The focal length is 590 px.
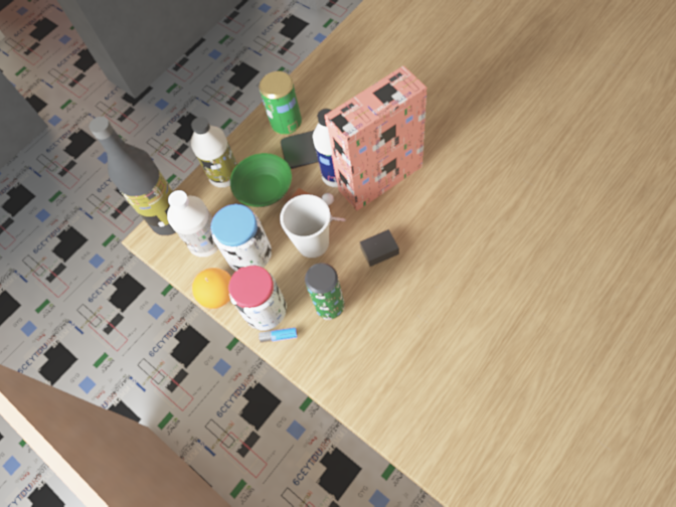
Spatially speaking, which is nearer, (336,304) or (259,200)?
(336,304)

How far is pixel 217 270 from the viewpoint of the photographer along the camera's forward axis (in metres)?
1.049

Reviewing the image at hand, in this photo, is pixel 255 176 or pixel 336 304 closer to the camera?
pixel 336 304

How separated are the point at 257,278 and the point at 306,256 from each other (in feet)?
0.525

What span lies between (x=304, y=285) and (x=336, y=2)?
1.690 m

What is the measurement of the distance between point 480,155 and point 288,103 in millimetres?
388

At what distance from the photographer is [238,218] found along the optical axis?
39.79 inches

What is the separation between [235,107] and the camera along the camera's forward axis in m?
2.212

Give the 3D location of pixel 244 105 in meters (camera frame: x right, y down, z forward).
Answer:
(-0.347, -0.553, 2.212)

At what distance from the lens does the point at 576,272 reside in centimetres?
104.5

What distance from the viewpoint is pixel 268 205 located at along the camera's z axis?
3.697 ft

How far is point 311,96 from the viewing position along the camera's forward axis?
126.9 cm

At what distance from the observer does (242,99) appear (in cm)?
222.5

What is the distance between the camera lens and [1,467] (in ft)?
5.657

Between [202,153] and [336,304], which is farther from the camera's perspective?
[202,153]

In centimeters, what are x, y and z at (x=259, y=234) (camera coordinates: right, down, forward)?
(-13.6, -3.2, 102.0)

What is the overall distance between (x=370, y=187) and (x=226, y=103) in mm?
1299
